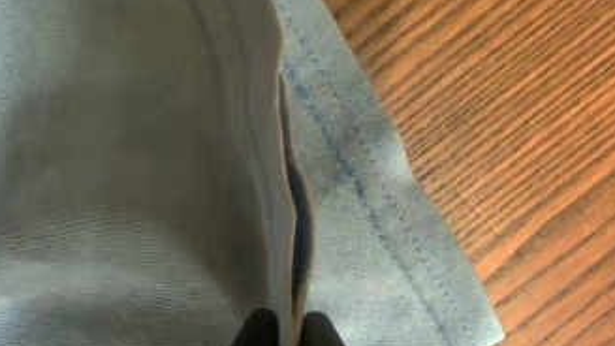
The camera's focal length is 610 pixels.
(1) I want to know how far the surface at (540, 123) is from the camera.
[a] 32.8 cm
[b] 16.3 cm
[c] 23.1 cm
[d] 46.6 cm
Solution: [b] 16.3 cm
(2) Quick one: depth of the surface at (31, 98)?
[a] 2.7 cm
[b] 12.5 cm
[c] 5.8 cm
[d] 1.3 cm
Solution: [b] 12.5 cm
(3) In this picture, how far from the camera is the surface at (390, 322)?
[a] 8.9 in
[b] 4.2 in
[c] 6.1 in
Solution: [c] 6.1 in
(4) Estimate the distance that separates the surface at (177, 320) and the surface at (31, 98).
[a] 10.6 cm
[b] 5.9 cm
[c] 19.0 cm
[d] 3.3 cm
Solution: [b] 5.9 cm
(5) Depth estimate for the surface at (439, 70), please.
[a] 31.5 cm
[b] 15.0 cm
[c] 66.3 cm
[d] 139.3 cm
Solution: [b] 15.0 cm
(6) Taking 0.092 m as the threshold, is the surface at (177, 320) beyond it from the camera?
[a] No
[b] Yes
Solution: [b] Yes
